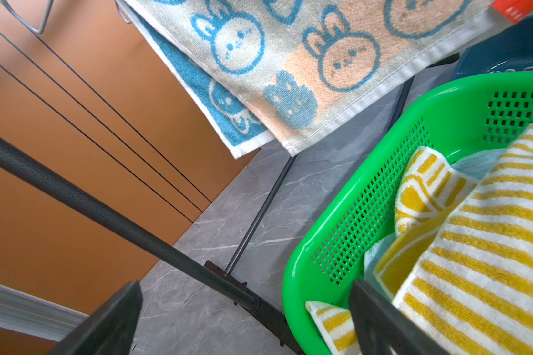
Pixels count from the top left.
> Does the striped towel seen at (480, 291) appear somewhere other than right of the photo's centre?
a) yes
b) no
b
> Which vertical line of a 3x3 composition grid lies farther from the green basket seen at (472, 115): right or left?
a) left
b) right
a
